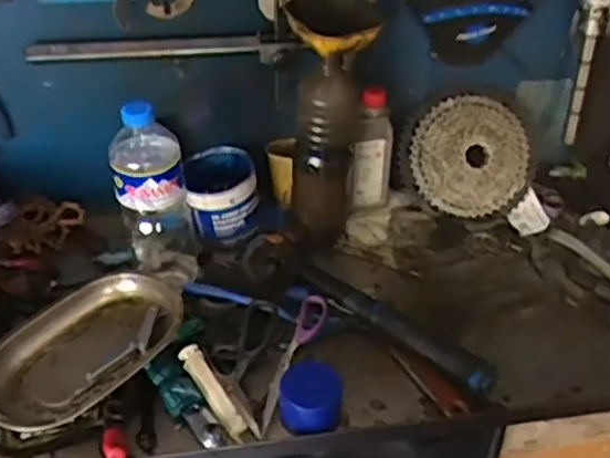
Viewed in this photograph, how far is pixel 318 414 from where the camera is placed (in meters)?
0.703

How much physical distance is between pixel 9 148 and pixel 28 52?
159 mm

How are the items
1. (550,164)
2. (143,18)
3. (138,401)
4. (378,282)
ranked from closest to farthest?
(138,401) < (143,18) < (378,282) < (550,164)

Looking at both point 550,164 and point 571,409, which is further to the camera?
point 550,164

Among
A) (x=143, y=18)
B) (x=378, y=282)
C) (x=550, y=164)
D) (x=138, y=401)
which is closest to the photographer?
(x=138, y=401)

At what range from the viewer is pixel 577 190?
1016mm

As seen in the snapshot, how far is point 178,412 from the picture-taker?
720 millimetres

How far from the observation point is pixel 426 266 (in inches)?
36.39

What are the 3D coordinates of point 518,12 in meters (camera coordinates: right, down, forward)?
(0.262, -0.265, 0.871)

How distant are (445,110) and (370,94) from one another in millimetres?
131

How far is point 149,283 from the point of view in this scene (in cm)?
79.3

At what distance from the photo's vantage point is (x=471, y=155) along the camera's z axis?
97.0cm

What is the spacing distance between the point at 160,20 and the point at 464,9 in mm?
370

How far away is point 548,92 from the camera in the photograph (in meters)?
0.992

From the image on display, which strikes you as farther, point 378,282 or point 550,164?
point 550,164

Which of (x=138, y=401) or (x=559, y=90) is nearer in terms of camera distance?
(x=138, y=401)

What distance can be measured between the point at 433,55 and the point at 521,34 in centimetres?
11.5

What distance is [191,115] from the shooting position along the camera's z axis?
0.926m

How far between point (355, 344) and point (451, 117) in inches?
13.88

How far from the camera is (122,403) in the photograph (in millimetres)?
735

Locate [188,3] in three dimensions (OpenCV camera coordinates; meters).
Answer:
(-0.137, -0.264, 0.828)

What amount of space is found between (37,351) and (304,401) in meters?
0.297

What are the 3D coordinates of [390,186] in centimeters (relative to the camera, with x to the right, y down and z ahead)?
(12.4, -6.2, 102.6)
